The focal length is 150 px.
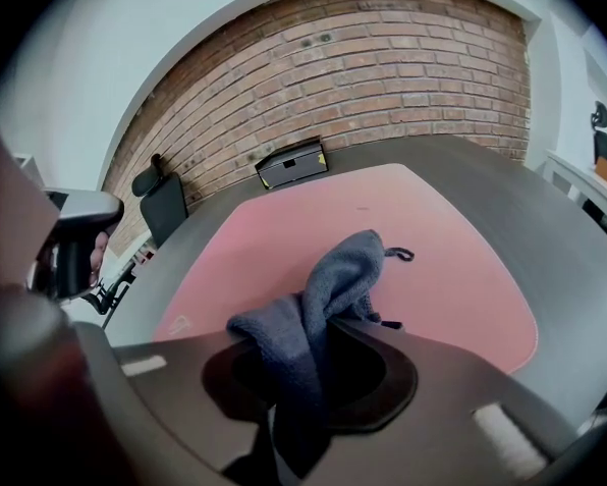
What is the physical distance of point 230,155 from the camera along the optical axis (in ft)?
2.131

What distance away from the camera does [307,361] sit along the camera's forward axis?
0.079 m

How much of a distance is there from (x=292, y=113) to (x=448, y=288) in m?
0.702

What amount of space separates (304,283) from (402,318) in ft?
0.322

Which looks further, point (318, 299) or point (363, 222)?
point (363, 222)

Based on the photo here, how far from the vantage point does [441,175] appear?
0.215 m

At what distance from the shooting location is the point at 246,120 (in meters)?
0.535

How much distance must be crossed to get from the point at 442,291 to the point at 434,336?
0.040 metres

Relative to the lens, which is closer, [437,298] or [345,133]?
[437,298]

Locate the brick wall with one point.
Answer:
(395, 76)

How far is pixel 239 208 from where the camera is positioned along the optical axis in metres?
0.413

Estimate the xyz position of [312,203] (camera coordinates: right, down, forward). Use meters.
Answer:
(0.016, -0.075, 0.285)

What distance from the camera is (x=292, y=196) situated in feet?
1.127

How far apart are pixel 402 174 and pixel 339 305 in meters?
0.294

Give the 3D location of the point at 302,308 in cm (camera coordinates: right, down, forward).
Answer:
(-0.1, 4.3, 9.7)

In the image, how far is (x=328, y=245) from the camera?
0.620ft

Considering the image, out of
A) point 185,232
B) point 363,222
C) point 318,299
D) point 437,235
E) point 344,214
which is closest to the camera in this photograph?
point 318,299

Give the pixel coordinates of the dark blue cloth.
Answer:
(343, 272)

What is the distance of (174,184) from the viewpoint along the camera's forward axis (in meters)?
0.667
